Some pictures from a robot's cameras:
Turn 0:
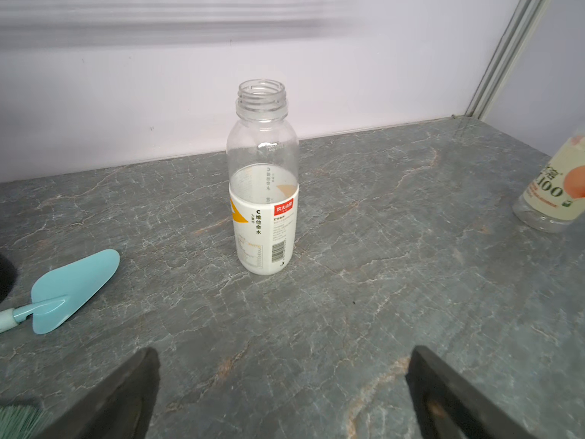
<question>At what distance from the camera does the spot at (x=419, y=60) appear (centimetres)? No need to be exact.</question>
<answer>57</answer>
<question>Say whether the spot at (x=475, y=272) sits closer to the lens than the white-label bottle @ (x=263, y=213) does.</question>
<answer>no</answer>
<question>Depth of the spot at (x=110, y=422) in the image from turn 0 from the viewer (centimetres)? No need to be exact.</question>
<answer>6</answer>
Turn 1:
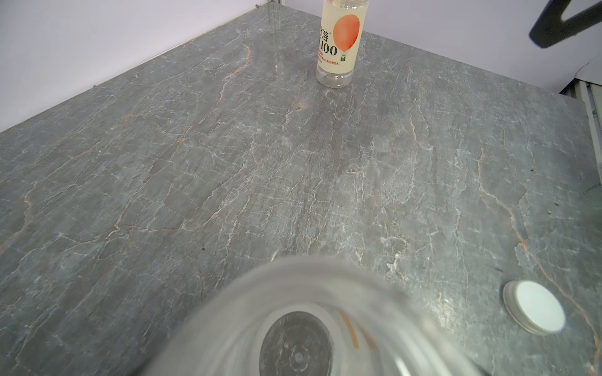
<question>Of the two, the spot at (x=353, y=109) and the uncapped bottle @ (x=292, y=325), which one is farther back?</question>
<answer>spot at (x=353, y=109)</answer>
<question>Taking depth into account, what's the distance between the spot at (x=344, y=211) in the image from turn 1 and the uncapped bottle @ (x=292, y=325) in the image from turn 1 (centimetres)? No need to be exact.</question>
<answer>12</answer>
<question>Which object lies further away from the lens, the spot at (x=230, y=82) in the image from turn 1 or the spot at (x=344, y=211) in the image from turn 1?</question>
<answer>spot at (x=230, y=82) in the image from turn 1</answer>
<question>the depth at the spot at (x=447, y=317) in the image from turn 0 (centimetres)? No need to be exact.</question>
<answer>28</answer>
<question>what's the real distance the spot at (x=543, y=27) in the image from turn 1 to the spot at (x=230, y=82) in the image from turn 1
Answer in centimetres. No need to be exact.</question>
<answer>37</answer>
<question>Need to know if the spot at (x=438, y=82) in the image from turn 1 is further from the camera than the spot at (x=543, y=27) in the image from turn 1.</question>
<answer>yes</answer>
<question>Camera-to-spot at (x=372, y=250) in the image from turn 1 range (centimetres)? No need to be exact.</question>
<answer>21</answer>
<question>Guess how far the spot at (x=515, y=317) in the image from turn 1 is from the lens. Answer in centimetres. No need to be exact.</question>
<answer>19</answer>
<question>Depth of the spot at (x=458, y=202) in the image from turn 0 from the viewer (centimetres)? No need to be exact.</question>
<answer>42</answer>
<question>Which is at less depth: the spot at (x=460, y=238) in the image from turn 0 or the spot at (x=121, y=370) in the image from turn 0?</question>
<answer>spot at (x=121, y=370) in the image from turn 0</answer>
